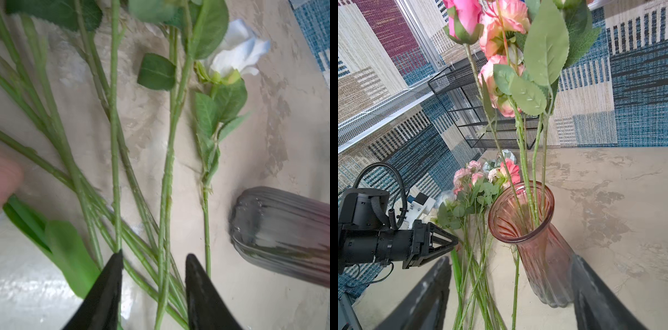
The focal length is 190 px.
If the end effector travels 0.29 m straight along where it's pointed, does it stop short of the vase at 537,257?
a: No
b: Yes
a

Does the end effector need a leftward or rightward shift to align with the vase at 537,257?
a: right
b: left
a

